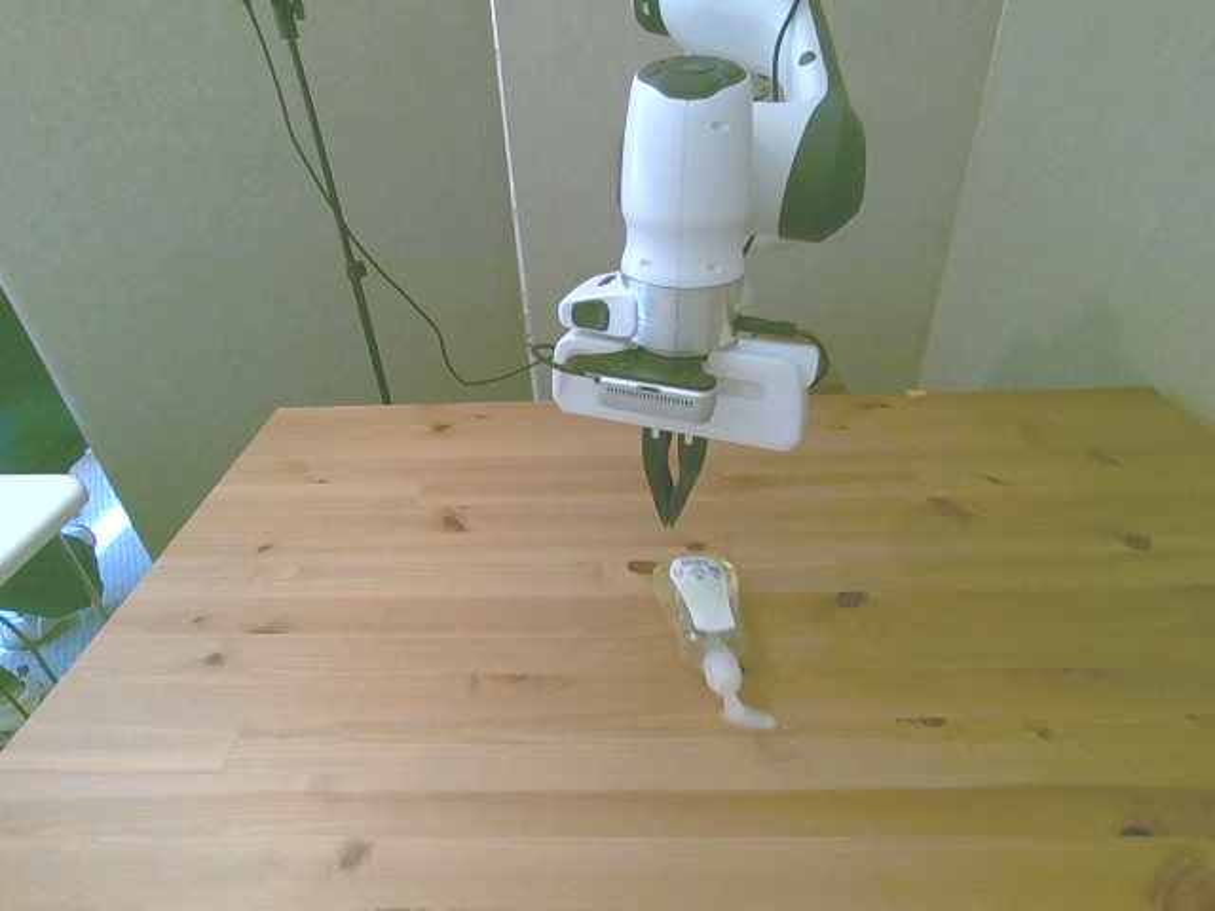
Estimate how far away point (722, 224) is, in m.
0.48
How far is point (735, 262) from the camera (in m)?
0.51
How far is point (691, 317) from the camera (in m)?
0.51
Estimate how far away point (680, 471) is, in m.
0.61
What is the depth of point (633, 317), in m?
0.52
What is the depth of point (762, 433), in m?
0.55
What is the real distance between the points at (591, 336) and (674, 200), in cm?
12.6
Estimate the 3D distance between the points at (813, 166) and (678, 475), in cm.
25.0
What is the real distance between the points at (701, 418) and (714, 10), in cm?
36.2
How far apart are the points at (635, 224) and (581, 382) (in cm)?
14.1
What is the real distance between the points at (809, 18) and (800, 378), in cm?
31.0
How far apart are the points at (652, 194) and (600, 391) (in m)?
0.17
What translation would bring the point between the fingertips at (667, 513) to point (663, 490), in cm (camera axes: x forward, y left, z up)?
-2.4, 0.5, 2.1
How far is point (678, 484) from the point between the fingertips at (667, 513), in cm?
4.2
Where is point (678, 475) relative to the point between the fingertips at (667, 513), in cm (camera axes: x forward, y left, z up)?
-3.7, -0.6, 3.4
